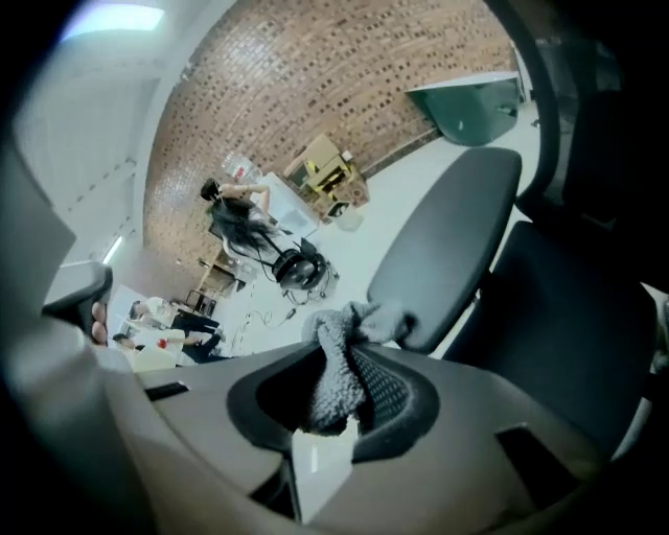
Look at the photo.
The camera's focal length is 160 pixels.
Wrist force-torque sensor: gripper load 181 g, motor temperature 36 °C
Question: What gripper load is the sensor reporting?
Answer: The gripper load is reported as 181 g.

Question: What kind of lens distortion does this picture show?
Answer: Strong fisheye curvature with dark corners

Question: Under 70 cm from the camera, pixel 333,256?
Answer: no

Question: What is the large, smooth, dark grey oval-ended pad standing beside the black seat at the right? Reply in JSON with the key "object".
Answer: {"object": "chair armrest"}

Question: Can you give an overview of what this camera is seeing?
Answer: The view is tilted and shows an indoor room with a brick wall, a pale floor and ceiling lights. A gripper in the foreground has a grey knitted cloth at it, with dark chair parts to the right. Farther back are a few people, some boxes and assorted equipment.

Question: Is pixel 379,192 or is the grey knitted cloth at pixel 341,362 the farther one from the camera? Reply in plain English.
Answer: Of pixel 379,192 and the grey knitted cloth at pixel 341,362, the one sitting further away is pixel 379,192.

